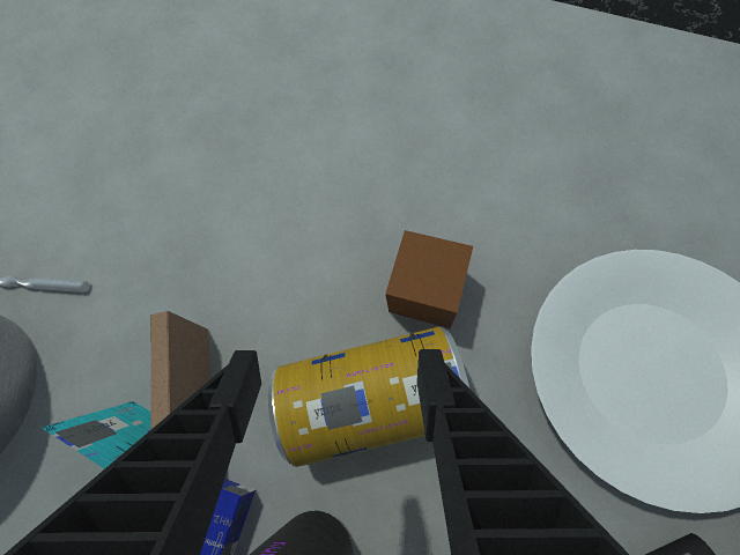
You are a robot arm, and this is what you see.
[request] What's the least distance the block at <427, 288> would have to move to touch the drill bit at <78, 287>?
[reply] 26.3 centimetres
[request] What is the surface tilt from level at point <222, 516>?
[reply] 0 deg
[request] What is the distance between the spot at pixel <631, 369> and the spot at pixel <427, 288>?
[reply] 16.0 centimetres
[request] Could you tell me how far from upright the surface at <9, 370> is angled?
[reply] 7 deg
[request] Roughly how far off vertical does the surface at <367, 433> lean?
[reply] 45 deg
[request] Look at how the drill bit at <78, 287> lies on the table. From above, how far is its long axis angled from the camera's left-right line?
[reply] 6 deg
